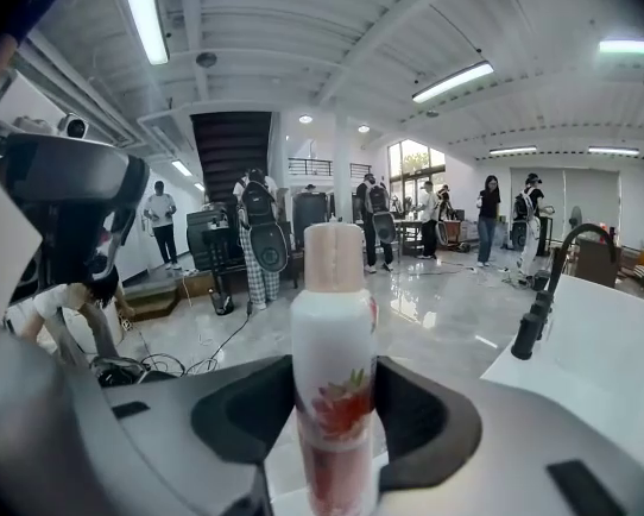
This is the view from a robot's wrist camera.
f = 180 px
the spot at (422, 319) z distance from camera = 1.3 m.
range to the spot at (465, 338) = 1.0 m.
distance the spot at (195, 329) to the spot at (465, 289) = 3.0 m.
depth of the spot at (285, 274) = 2.8 m.
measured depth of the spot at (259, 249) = 1.6 m.
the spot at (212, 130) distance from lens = 2.5 m.
